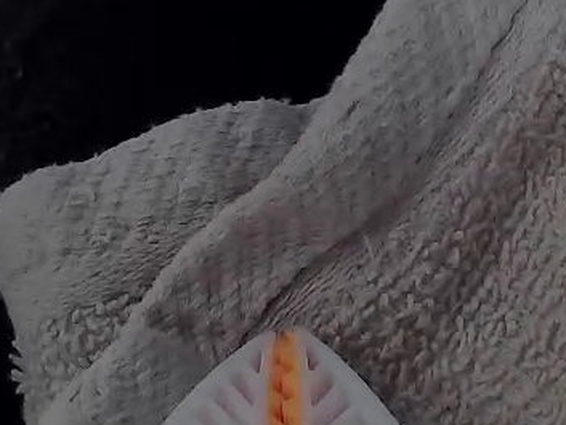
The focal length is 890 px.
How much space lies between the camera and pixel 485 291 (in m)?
0.13

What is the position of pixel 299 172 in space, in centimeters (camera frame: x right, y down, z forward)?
(0.2, -0.6, 12.9)

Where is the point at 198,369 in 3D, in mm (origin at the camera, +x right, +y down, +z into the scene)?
(-12, 23, 128)

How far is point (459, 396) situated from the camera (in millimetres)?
122

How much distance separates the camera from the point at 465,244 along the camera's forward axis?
5.02 inches

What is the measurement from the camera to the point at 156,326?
0.422 ft

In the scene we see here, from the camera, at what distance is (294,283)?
131 mm

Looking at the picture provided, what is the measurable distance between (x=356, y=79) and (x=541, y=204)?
0.03m

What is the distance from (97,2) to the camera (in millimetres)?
203

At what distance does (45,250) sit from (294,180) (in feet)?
0.14

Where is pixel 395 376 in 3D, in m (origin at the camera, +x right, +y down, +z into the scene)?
(0.016, 0.024, 0.126)

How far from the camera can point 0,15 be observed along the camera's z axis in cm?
21.1

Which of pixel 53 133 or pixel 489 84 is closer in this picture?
pixel 489 84

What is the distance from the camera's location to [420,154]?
0.13 m

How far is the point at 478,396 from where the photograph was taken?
122 millimetres

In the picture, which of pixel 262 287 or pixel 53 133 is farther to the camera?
pixel 53 133

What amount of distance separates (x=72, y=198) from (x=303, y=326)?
4.3 centimetres

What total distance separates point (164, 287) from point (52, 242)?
22 mm

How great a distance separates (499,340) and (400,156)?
0.03 meters

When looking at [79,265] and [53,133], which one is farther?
[53,133]
